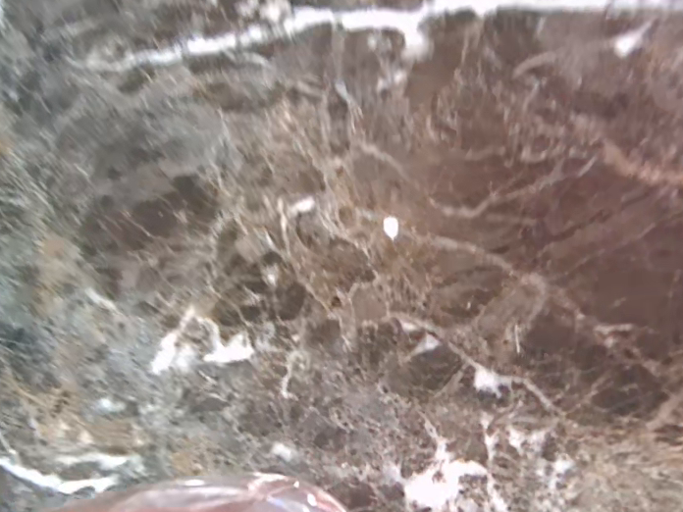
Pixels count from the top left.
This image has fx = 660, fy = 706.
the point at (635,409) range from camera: 18.0 centimetres
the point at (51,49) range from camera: 33.5 centimetres
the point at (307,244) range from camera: 24.3 centimetres
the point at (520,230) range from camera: 21.0 centimetres
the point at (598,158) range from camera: 20.6 centimetres
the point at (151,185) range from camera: 28.4 centimetres
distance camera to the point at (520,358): 19.8 centimetres
